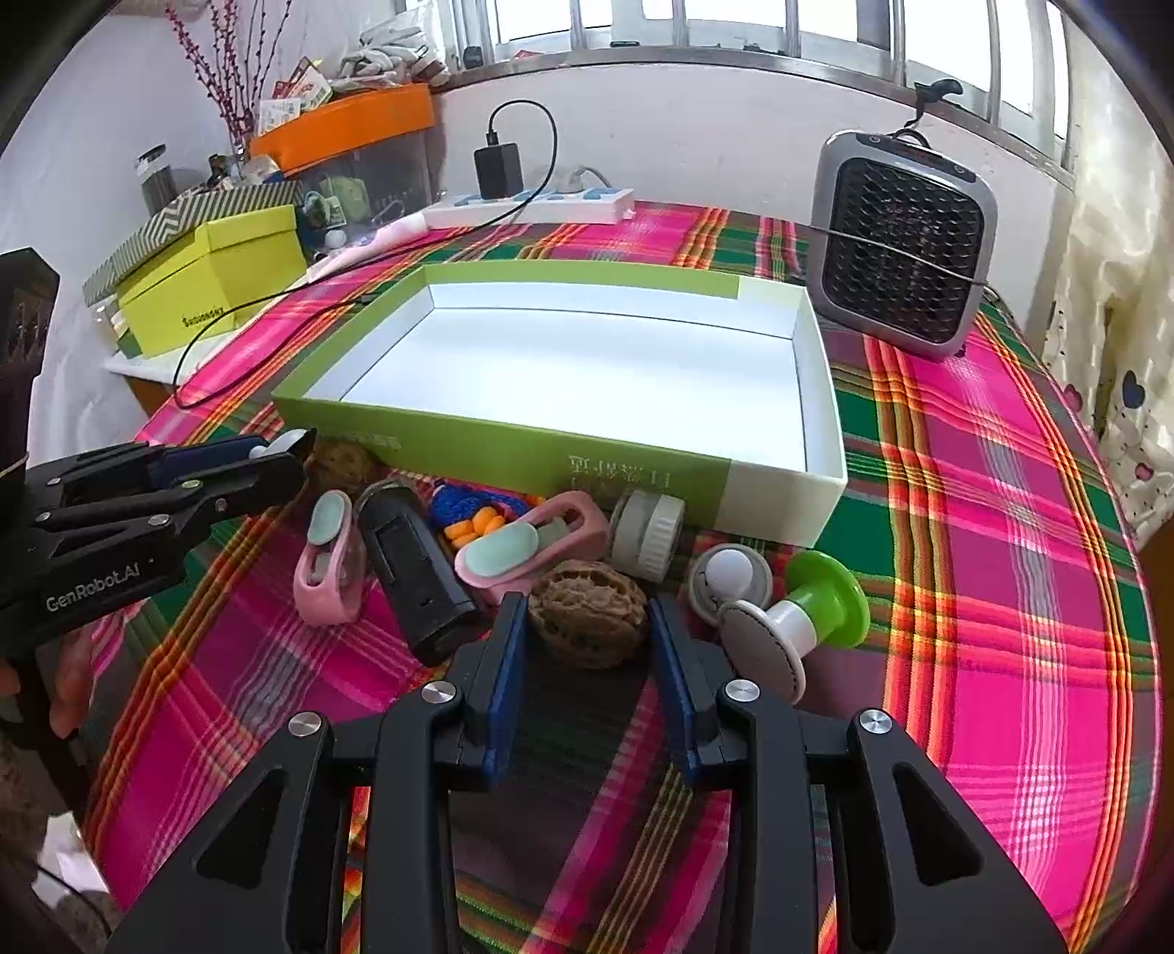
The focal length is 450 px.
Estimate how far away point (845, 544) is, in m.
0.144
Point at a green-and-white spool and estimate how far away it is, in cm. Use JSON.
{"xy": [800, 613], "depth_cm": 10.6}
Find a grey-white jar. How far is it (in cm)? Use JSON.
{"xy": [646, 540], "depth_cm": 12.5}
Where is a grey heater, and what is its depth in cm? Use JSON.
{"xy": [907, 243], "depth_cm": 17.7}
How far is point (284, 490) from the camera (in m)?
0.142
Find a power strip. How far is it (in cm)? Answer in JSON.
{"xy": [533, 212], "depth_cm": 41.1}
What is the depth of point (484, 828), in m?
0.095
